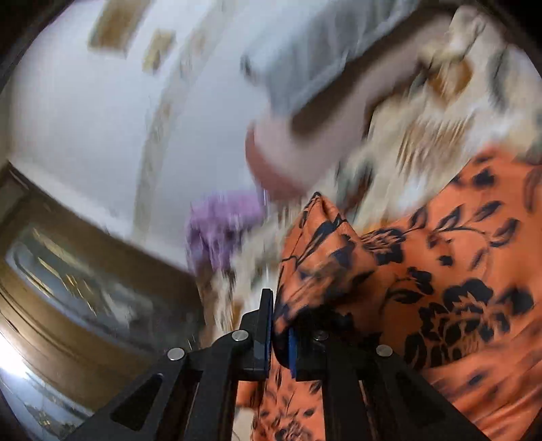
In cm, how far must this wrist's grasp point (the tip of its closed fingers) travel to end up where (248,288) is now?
40.1

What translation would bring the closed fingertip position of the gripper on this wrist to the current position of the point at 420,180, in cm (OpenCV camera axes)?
(19.7, -11.5, 9.5)

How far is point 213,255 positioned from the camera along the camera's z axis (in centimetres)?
62.9

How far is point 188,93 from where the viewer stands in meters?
0.55

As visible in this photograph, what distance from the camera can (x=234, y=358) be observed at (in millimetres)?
65

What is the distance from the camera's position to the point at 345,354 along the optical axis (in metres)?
0.06

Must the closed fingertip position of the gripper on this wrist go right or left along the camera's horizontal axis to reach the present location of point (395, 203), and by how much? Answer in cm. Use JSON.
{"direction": "right", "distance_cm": 16.8}

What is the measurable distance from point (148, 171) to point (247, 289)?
0.72m

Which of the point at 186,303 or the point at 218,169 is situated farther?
the point at 186,303

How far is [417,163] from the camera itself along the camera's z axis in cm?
23.6

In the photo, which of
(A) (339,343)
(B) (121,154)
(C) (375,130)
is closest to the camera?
(A) (339,343)

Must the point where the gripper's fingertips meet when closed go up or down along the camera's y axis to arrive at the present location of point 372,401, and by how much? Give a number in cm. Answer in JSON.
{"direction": "down", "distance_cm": 1.7}

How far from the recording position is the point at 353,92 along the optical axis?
0.30m

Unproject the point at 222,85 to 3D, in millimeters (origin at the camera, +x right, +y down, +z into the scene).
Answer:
(-174, -508, 536)

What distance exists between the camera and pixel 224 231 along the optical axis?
56.6cm

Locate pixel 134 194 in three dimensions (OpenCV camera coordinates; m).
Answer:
(-0.721, -0.230, 0.877)

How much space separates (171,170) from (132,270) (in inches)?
24.90

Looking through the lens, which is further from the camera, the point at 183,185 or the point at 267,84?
the point at 183,185

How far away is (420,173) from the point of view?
227 mm

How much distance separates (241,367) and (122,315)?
1141 millimetres

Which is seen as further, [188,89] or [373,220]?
[188,89]

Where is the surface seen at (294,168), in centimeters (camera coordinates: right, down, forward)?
(4.4, -15.6, 44.0)

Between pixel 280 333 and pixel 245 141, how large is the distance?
0.66 metres

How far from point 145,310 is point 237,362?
114.1 centimetres

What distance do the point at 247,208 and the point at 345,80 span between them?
0.40 m

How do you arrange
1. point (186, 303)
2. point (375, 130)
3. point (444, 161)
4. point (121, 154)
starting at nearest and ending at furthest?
point (444, 161) < point (375, 130) < point (121, 154) < point (186, 303)

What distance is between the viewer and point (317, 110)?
1.141 feet
